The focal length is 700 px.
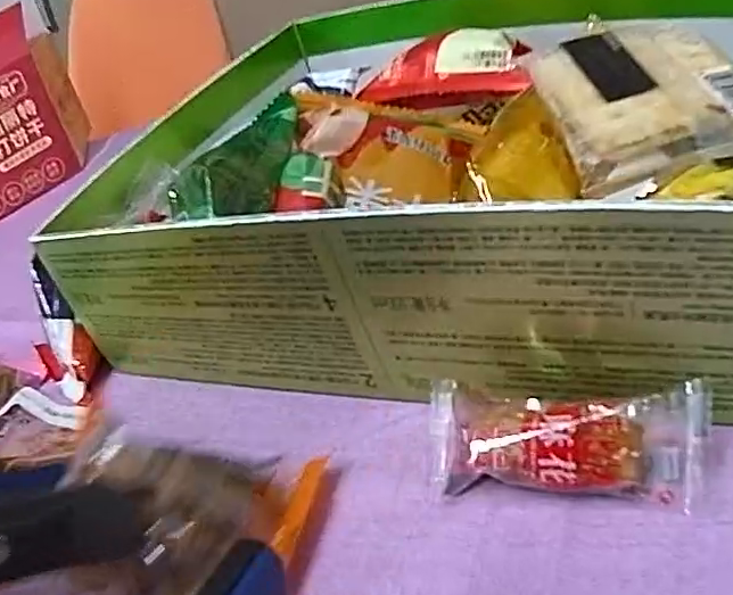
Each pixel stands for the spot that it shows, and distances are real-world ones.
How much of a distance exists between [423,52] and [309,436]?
0.552 feet

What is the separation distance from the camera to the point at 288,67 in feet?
1.241

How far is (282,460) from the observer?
0.690 ft

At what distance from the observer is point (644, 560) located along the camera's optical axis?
0.473 ft

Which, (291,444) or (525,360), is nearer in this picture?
(525,360)

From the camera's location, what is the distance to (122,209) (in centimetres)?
28.3

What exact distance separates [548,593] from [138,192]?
0.756 ft

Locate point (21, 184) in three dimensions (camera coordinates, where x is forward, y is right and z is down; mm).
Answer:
(516, -285, -94)

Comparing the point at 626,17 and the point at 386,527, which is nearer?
the point at 386,527

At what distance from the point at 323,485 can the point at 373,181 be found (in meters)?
0.098

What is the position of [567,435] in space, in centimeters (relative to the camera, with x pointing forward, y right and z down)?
(15.7, 4.7, 3.2)

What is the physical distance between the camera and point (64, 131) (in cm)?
51.2

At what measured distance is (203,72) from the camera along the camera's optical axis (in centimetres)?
91.5

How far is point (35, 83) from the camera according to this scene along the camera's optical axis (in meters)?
0.484

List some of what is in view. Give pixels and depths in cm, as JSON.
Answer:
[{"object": "small red wrapped snack", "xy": [568, 446], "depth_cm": 15.7}, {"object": "green box", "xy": [454, 315], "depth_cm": 17.8}, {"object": "packet", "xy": [204, 480], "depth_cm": 17.8}]

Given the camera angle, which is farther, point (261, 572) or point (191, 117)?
point (191, 117)

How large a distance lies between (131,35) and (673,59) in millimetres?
931

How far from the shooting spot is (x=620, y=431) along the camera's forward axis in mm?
154
